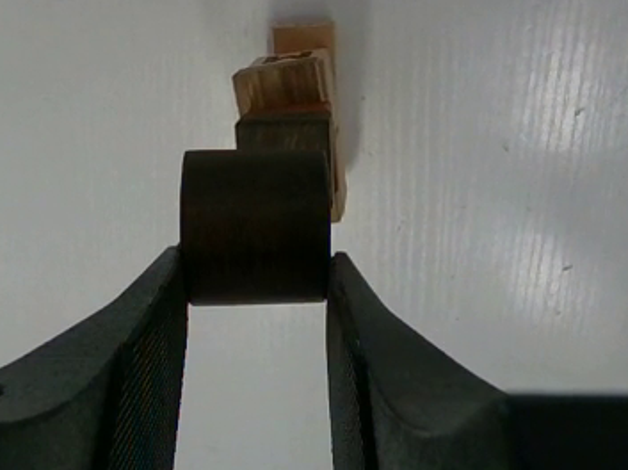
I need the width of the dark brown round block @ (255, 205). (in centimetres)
Approx. 3.2 centimetres.
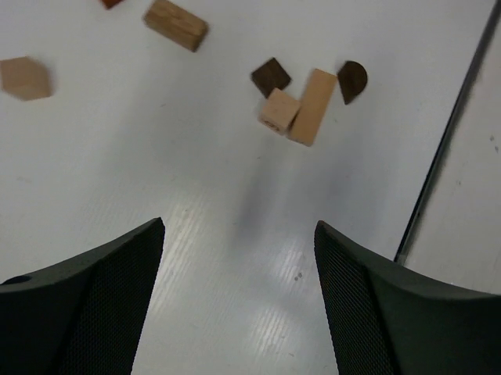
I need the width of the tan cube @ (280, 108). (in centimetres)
Approx. 2.9 centimetres.
